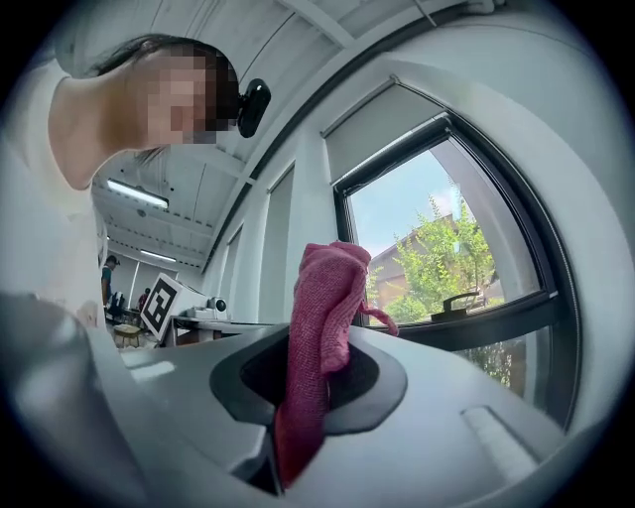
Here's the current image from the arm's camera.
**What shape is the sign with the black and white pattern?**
The sign is square.

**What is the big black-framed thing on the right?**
A window.

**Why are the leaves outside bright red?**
The leaves outside aren't red; they are green.

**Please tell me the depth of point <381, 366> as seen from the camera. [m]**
The picture puts point <381, 366> at a depth of 0.053 m.

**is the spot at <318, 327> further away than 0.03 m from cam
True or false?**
true

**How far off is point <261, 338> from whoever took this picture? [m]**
The distance between the lens and point <261, 338> is 0.077 m.

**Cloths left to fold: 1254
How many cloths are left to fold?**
There are 1254 cloths left to fold.

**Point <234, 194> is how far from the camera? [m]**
Looking through the camera, point <234, 194> is about 1.893 m away.

